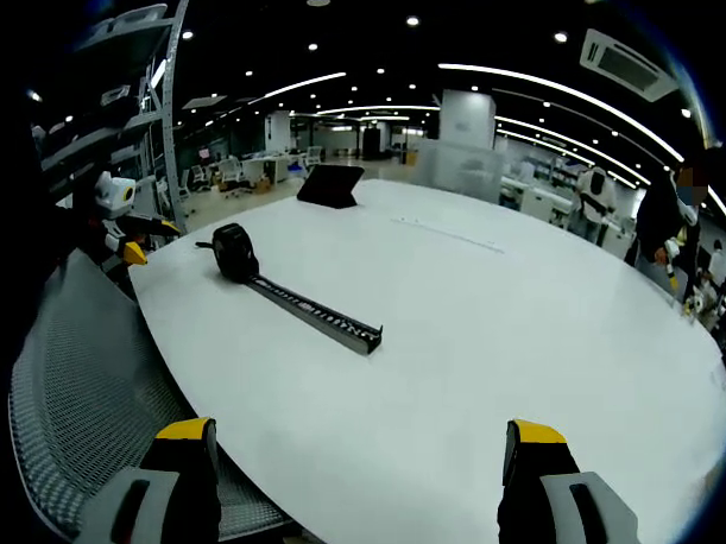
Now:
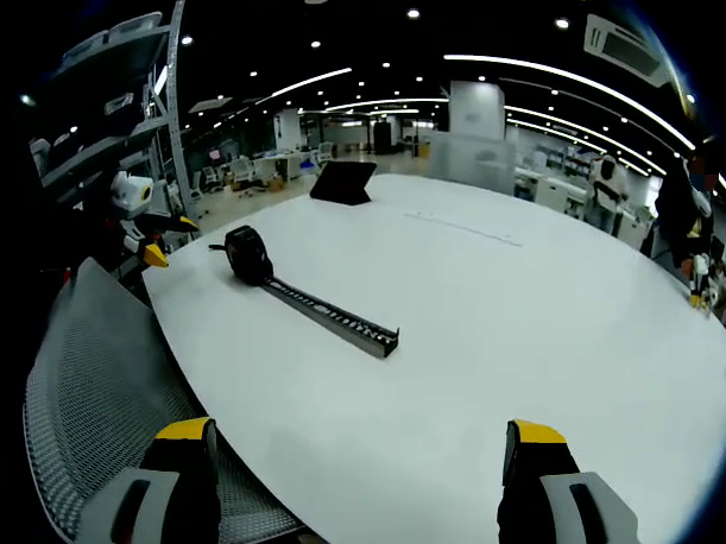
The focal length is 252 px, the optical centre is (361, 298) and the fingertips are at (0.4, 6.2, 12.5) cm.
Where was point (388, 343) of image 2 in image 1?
[371, 340]
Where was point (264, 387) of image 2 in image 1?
[249, 382]
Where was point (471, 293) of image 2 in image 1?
[455, 297]
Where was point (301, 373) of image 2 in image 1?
[285, 368]
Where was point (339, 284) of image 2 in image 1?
[325, 283]
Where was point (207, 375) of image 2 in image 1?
[193, 371]
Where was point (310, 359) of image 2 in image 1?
[295, 356]
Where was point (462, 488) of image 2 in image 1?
[451, 487]
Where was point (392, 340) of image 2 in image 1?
[375, 337]
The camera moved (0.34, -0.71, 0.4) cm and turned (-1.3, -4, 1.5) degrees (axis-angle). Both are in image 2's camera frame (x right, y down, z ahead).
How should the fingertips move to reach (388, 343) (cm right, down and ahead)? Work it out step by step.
Same point in image 1: (371, 340)
Lens distortion: small
Without the rotation = (371, 340) rotated by (1.3, 4, -1.5) degrees = (390, 334)
Shift in y = 334 - 343 = -9 px, too small to triangulate
Depth by eye: about 24.6 cm
Right of the camera = (x - centre x) * depth / focal length = (388 - 361) * 24.6 / 252 = 2.6 cm
Down from the camera = (y - centre y) * depth / focal length = (343 - 298) * 24.6 / 252 = 4.4 cm
From the fingertips = (right, down, depth) - fingertips = (2.6, 4.4, 24.6) - (0.4, 6.2, 12.5) = (2.2, -1.8, 12.1) cm
Would closing now pinch that exact spot? no
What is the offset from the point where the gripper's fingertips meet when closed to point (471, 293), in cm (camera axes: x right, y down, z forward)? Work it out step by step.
Same point in image 1: (455, 297)
Lens distortion: small
Without the rotation = (455, 297) rotated by (1.3, 4, -1.5) degrees = (476, 288)
Shift in x = 476 - 471 = 5 px, too small to triangulate
Depth by eye: about 31.8 cm
Right of the camera: about 14.8 cm
Down from the camera: about -0.6 cm
From the fingertips = (right, down, depth) - fingertips = (14.8, -0.6, 31.8) - (0.4, 6.2, 12.5) = (14.4, -6.8, 19.3) cm
Would closing now pinch that exact spot? no
